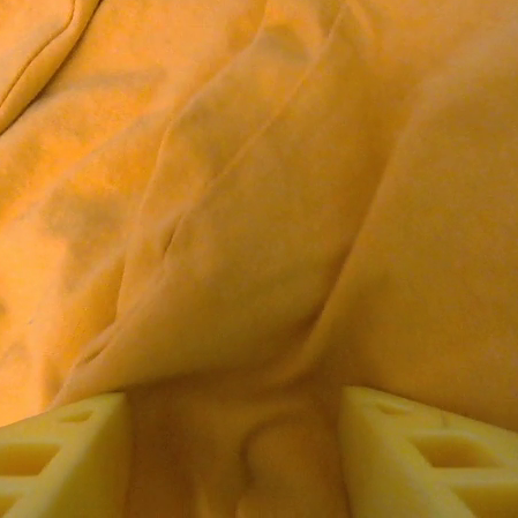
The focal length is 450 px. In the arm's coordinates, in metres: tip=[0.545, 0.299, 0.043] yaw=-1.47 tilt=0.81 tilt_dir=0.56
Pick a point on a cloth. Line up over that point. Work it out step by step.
Cloth: pixel (218, 194)
Where the gripper would land: (239, 411)
Offset right in the picture ~ 0.001 m
Offset up in the picture ~ 0.045 m
Picture right, in the arm's axes = (cos(yaw), sin(yaw)) = (cos(-1.47), sin(-1.47)) = (0.101, -0.995)
Picture up, in the arm's axes = (-sin(yaw), cos(yaw)) = (0.995, 0.101)
Move = offset right * picture right + offset up * picture up = 0.001 * (0.101, -0.995) + 0.045 * (0.995, 0.101) = (0.045, 0.004) m
Goal = tip + move = (0.545, 0.299) + (0.045, 0.004) = (0.590, 0.303) m
Distance to move = sqrt(0.045**2 + 0.004**2) = 0.045 m
Lined up already (within 0.02 m)? 0.045 >= 0.02, so no
